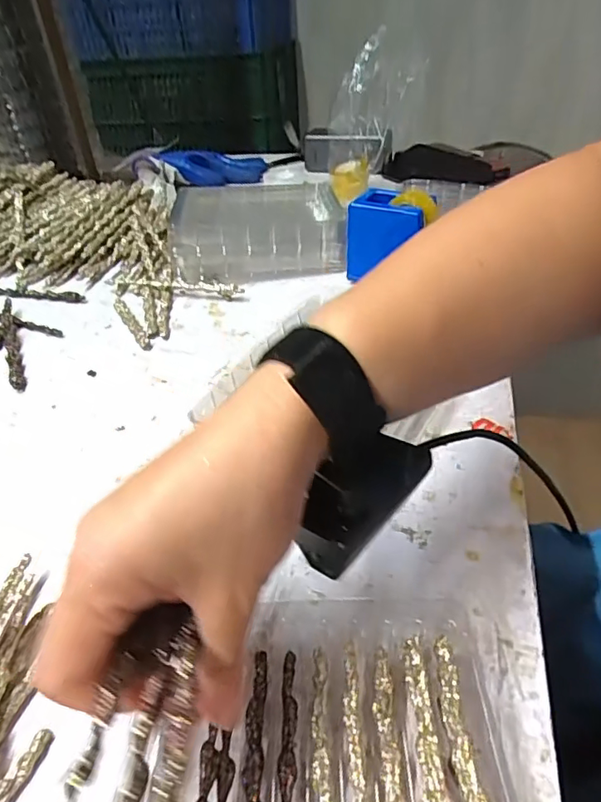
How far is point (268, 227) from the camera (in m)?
0.578
